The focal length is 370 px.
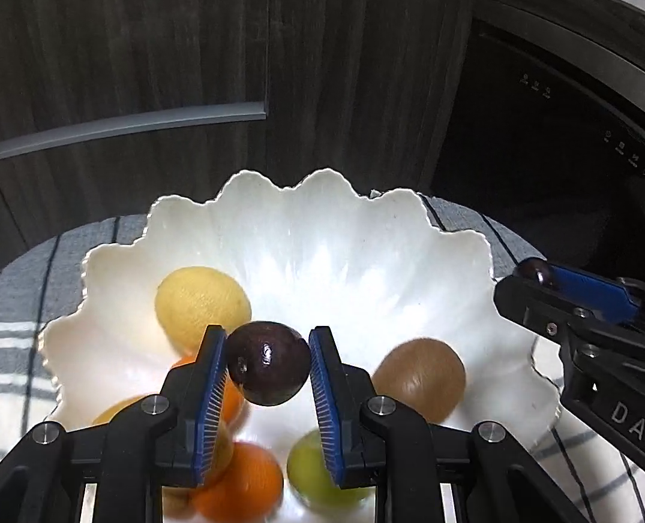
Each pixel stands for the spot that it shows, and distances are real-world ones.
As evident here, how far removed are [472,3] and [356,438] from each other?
77.2 centimetres

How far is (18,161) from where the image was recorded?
1.701 feet

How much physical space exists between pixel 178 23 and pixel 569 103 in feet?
2.064

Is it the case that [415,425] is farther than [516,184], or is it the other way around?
[516,184]

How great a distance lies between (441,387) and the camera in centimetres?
17.6

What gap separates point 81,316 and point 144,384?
2.23 inches

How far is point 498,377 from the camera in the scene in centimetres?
20.4

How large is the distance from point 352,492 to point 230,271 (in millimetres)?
170

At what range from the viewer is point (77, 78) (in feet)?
1.542

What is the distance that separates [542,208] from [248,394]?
1.987 ft

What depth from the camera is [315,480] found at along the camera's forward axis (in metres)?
0.148

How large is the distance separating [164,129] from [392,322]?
21.88 inches

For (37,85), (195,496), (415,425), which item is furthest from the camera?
(37,85)

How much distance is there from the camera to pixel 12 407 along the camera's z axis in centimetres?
17.0

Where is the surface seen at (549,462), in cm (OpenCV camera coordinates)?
(16.7, 14.3, 19.8)

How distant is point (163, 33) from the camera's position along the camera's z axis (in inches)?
18.78

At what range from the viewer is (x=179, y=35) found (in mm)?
489

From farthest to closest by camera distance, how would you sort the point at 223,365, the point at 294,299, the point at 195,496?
the point at 294,299 > the point at 195,496 > the point at 223,365

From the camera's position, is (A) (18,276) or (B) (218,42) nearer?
(A) (18,276)

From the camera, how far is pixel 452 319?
0.802 ft

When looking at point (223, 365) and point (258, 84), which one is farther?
point (258, 84)

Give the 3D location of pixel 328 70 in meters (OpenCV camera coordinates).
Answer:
(0.020, -0.352, 0.619)

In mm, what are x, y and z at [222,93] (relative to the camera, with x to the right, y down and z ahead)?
(-172, -303, 595)
